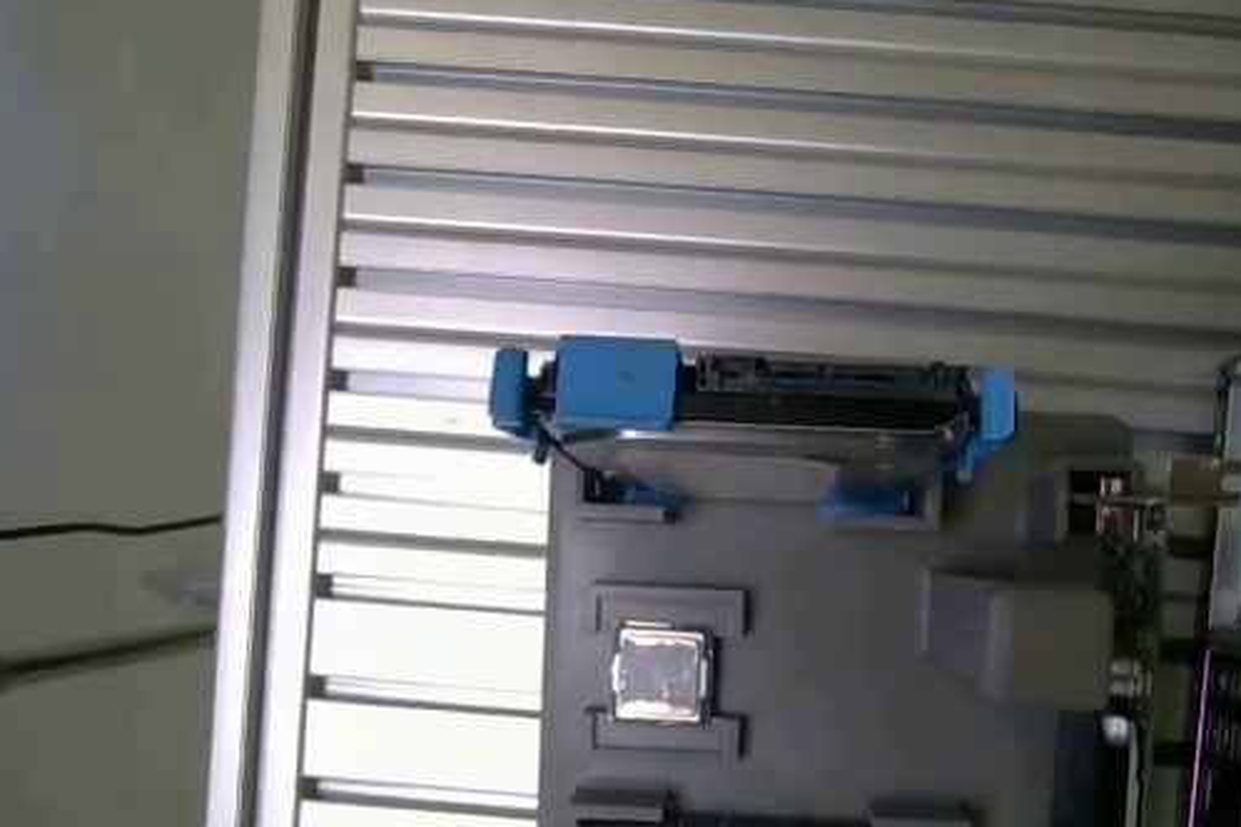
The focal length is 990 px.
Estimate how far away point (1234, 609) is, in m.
0.363
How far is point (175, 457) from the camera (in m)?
1.224
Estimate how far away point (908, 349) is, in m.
0.375
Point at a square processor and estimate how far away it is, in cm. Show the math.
Position in the image: (661, 661)
Opposite edges: (611, 673), (711, 673)
Apparent size = 711 - 611 = 100 px
Real size ≈ 3.6 cm
Depth = focal length · real size / apparent size = 990 · 3.6 / 100 = 35.6 cm
